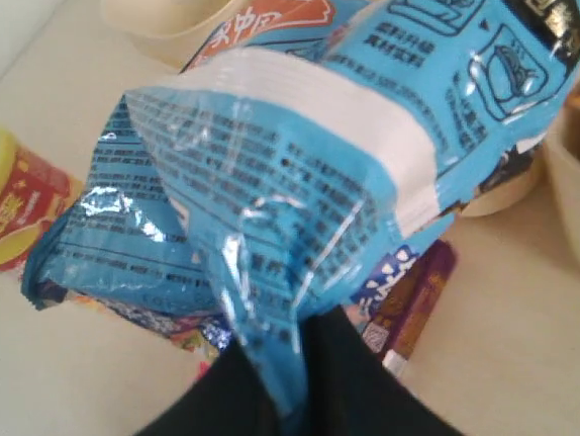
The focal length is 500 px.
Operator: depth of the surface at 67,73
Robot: Approximately 743 millimetres.
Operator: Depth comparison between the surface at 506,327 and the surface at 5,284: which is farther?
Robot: the surface at 5,284
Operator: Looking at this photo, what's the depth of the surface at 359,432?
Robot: The camera is 66 millimetres from the surface at 359,432.
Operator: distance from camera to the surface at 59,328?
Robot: The surface at 59,328 sits about 502 millimetres away.
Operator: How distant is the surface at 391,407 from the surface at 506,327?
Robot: Around 258 millimetres.
